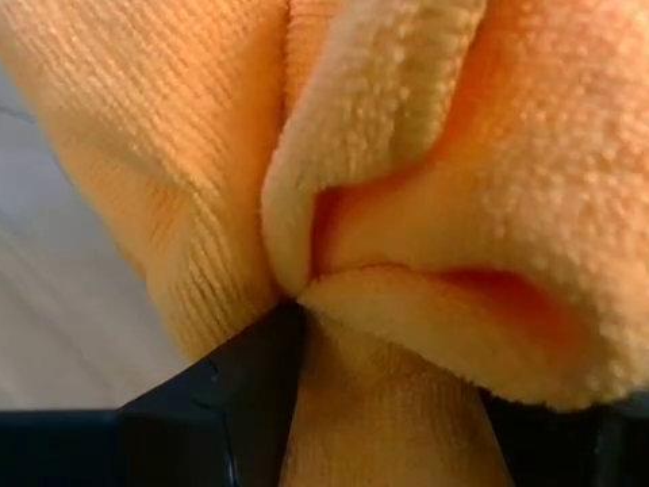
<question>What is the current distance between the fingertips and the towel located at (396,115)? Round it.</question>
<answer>2 in.</answer>
